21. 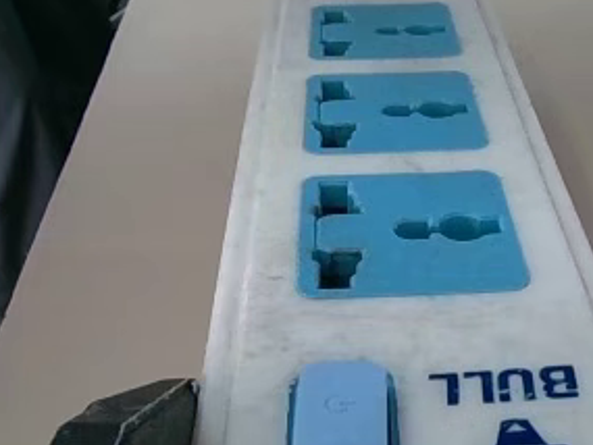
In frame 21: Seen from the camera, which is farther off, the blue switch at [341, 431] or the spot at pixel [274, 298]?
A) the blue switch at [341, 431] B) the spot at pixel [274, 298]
B
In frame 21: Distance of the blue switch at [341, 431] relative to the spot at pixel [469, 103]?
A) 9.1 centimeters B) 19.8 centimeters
A
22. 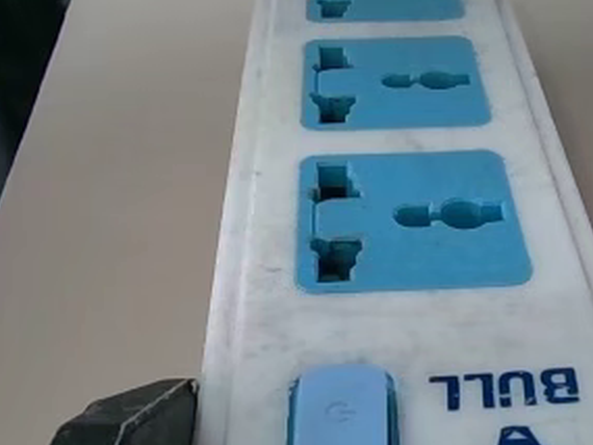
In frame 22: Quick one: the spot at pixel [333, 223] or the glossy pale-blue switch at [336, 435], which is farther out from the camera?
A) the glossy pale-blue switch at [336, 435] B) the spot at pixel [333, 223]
B
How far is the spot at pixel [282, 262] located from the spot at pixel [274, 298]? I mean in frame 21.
0.9 centimeters
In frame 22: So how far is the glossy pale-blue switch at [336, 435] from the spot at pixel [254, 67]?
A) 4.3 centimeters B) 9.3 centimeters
B
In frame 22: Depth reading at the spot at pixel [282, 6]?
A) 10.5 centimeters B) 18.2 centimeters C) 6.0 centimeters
B
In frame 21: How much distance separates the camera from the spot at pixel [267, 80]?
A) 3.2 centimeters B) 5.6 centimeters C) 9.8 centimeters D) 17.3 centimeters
D
